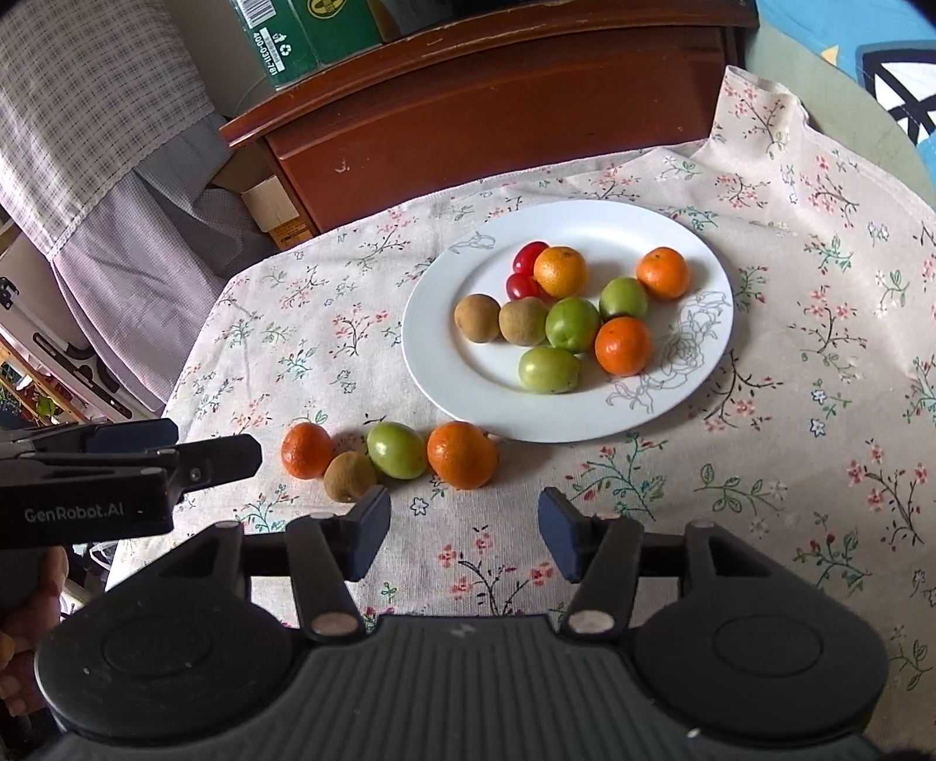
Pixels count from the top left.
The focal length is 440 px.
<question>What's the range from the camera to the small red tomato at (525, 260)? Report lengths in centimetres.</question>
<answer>26.8 cm</answer>
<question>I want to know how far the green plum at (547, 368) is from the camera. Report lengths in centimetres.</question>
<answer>21.1 cm</answer>
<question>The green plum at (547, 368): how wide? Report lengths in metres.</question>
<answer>0.030 m</answer>
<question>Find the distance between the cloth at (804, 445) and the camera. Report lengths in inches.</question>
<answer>6.2 in</answer>
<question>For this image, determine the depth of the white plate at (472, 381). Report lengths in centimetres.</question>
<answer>23.7 cm</answer>
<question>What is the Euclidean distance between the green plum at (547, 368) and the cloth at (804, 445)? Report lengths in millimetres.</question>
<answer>135 mm</answer>
